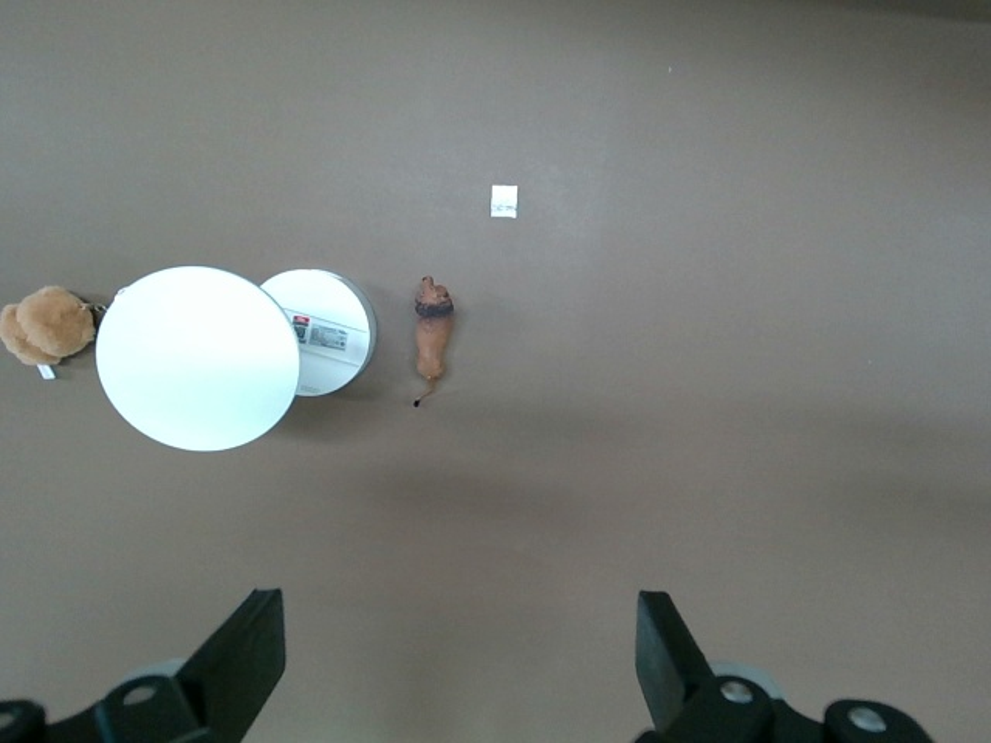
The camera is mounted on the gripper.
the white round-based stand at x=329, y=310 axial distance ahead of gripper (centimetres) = 39.7
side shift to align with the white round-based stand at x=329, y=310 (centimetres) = left: 14.8
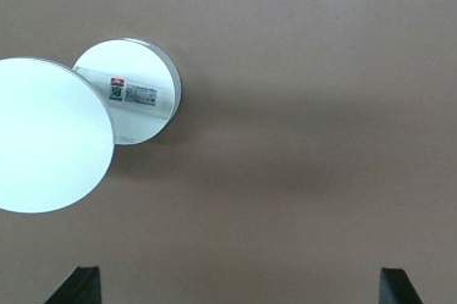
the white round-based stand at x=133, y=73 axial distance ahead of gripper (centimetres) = 36.0
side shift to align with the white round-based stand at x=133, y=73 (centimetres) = left: 14.1
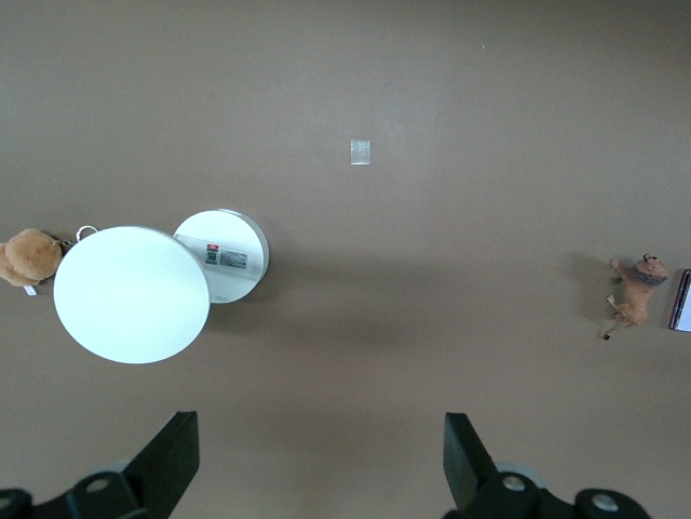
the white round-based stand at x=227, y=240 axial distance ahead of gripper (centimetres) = 36.0
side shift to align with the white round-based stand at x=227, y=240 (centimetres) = left: 14.1
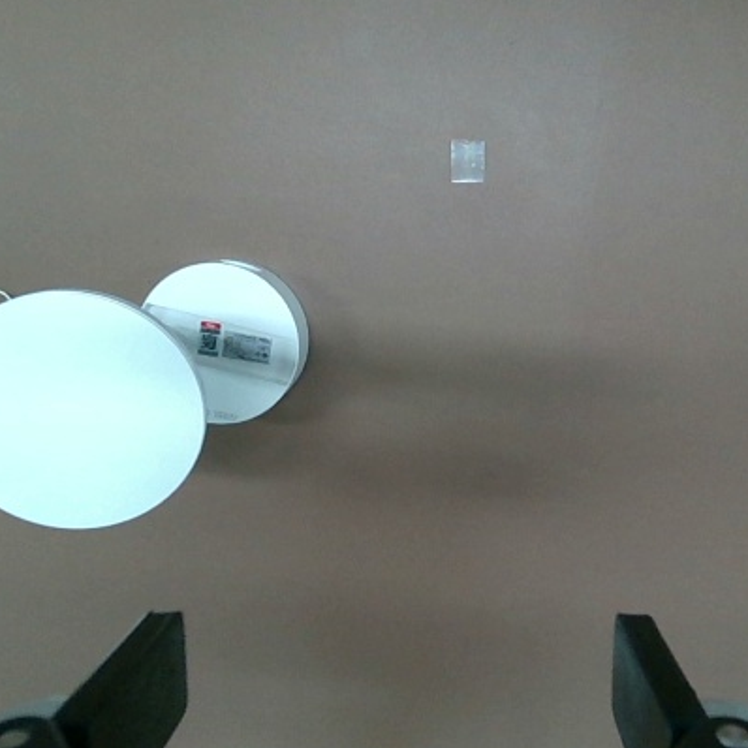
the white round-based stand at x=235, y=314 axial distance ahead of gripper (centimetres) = 36.0
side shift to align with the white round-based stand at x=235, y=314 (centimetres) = left: 14.1
